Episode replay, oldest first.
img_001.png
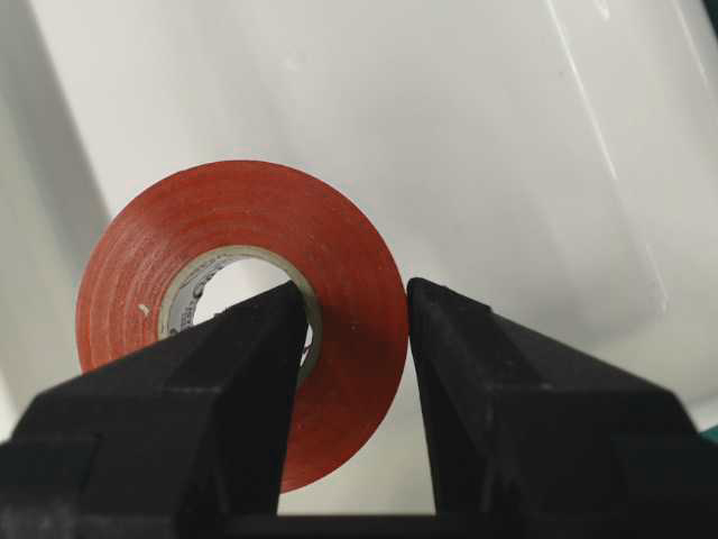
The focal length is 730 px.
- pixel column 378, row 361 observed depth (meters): 0.143
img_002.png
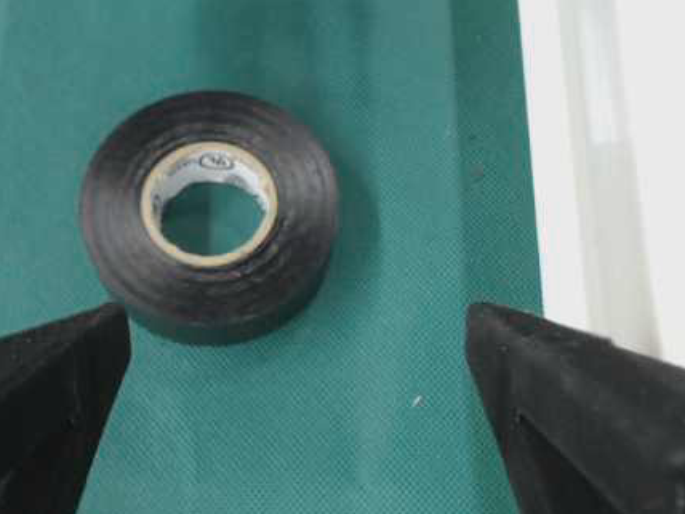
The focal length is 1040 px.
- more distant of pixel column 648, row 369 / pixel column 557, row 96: pixel column 557, row 96
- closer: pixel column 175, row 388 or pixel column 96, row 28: pixel column 175, row 388
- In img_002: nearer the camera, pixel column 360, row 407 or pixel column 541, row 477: pixel column 541, row 477
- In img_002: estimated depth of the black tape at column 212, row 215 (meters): 0.297
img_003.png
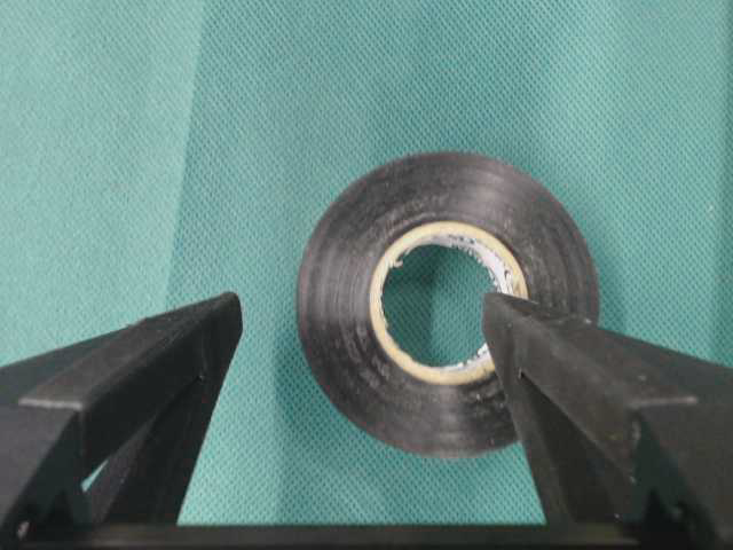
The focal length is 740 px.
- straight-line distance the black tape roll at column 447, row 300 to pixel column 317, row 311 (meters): 0.037
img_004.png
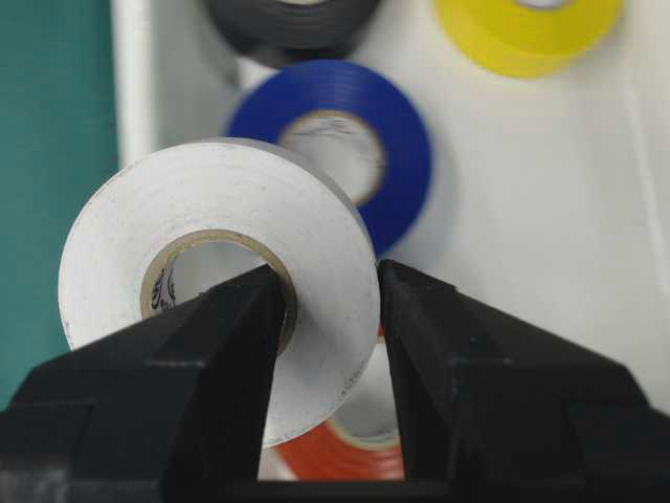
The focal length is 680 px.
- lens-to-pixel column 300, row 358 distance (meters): 0.150
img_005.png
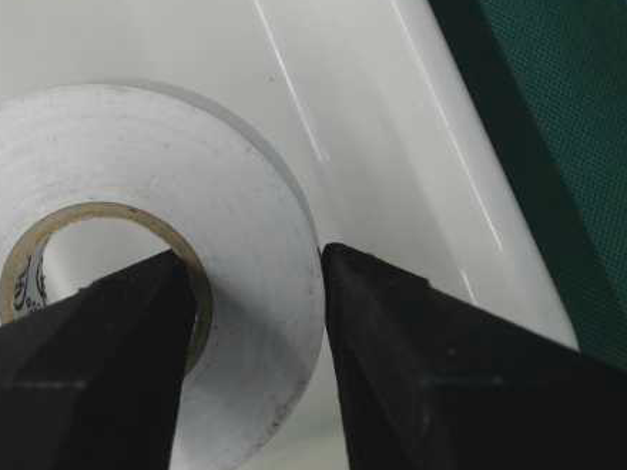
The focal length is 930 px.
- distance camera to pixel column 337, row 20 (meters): 0.229
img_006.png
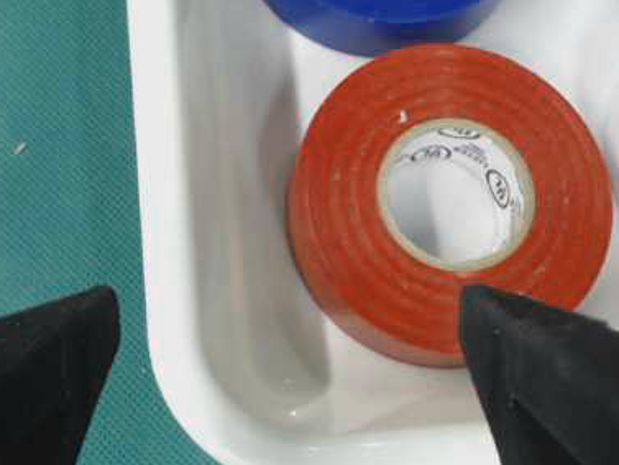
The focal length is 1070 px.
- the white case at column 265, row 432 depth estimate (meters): 0.191
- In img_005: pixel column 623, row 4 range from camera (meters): 0.264
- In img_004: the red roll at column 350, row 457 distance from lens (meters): 0.216
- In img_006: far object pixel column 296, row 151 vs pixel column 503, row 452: pixel column 296, row 151
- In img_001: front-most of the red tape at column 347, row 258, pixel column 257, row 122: red tape at column 347, row 258
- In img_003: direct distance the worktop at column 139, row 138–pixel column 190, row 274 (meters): 0.037
